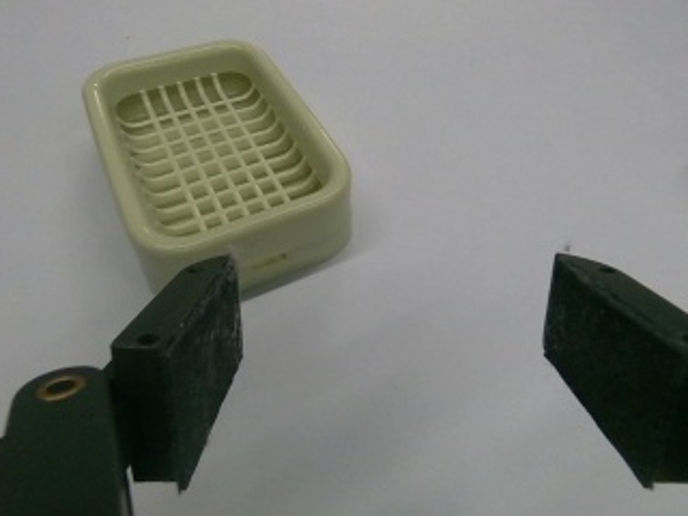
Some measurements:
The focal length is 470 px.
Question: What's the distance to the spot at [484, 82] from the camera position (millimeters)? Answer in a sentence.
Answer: In this image, the depth of the spot at [484, 82] is roughly 276 millimeters.

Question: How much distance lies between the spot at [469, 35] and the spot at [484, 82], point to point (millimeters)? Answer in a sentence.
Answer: Measured point to point, the spot at [469, 35] and the spot at [484, 82] are 55 millimeters apart.

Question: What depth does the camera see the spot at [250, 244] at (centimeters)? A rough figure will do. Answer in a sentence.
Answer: The z-distance from the camera to the spot at [250, 244] is 17 centimeters.

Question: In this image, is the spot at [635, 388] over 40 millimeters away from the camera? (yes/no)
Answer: yes

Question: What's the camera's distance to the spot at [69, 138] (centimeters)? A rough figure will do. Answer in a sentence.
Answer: Measured from the camera, the spot at [69, 138] is 23 centimeters away.

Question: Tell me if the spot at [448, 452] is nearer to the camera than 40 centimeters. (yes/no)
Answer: yes

